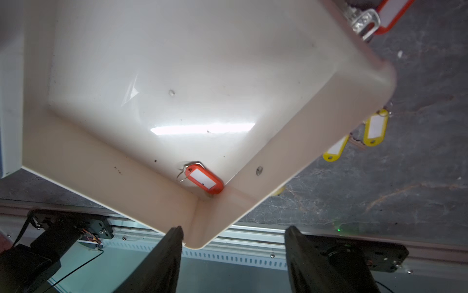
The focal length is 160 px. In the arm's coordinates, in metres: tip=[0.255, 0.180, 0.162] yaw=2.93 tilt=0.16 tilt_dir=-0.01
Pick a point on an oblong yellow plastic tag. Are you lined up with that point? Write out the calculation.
Oblong yellow plastic tag: at (376, 123)
Where the gripper would land: (245, 153)
Offset right in the picture: about 0.155 m
Offset up in the picture: about 0.014 m
Picture right, in the arm's axes = (cos(yaw), sin(yaw)) = (cos(2.93), sin(2.93)) = (-0.978, 0.210)
Picture up, in the arm's axes = (-sin(yaw), cos(yaw)) = (-0.210, -0.978)
Move = offset right * picture right + offset up * picture up = 0.155 * (-0.978, 0.210) + 0.014 * (-0.210, -0.978) = (-0.155, 0.019) m
Target = tip + move = (0.255, 0.180) + (-0.155, 0.019) = (0.100, 0.199) m
Length of the move = sqrt((-0.155)^2 + 0.019^2) = 0.156 m
Lined up (within 0.02 m)? 0.156 >= 0.02, so no
